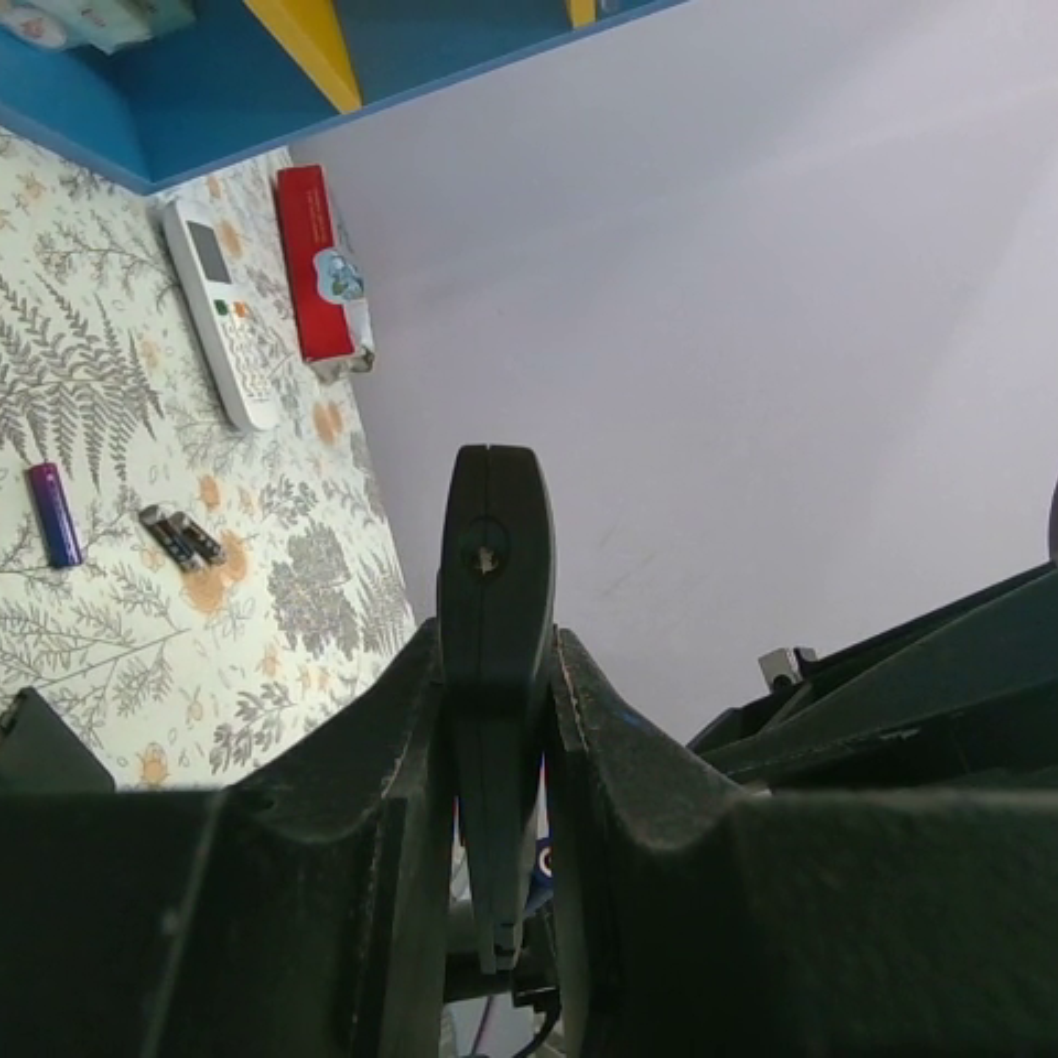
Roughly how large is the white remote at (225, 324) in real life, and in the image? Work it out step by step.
Actual span ≈ 14.2 cm
Edges: (180, 200), (263, 428)
Span in pixels = √((263 − 180)² + (428 − 200)²) = 243 px
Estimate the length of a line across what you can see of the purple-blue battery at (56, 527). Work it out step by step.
Actual span ≈ 4.1 cm
Edges: (39, 466), (68, 566)
Span in pixels = √((68 − 39)² + (566 − 466)²) = 104 px
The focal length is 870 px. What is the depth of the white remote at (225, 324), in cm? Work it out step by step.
Distance from the camera = focal length × actual span ÷ span in pixels = 870 × 14.2 ÷ 243 = 50.8 cm
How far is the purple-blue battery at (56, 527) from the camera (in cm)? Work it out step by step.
Distance from the camera = focal length × actual span ÷ span in pixels = 870 × 4.1 ÷ 104 = 34.3 cm
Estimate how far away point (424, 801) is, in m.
0.078
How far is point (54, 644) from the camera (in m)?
0.332
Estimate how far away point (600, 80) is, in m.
0.834
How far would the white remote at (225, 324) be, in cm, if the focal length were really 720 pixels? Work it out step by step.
Distance from the camera = focal length × actual span ÷ span in pixels = 720 × 14.2 ÷ 243 = 42.1 cm
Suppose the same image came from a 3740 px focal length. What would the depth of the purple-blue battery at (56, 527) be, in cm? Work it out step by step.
Distance from the camera = focal length × actual span ÷ span in pixels = 3740 × 4.1 ÷ 104 = 147.4 cm
